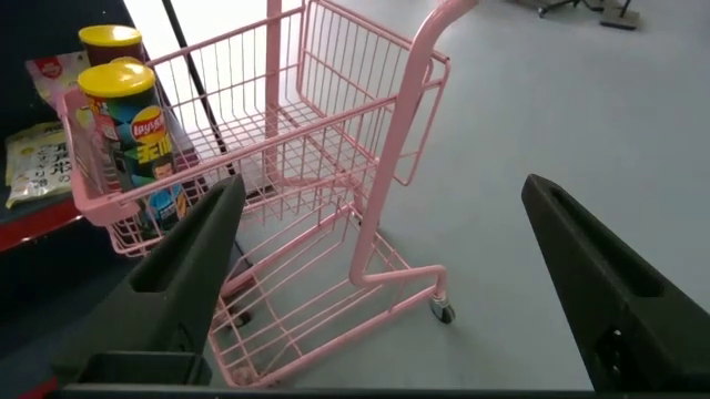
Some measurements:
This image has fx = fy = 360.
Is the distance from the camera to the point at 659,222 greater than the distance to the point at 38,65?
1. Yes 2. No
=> 1
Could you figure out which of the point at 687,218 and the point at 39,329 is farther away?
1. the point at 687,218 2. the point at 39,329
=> 1
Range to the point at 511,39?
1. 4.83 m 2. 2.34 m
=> 2
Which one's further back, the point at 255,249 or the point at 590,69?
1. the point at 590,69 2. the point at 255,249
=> 1
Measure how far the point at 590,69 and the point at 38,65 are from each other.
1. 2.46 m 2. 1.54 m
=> 1
